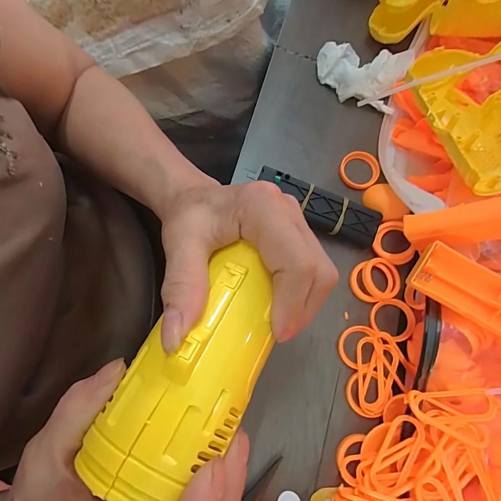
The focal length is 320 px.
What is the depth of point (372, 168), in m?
0.288
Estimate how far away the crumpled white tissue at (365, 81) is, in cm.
30.5
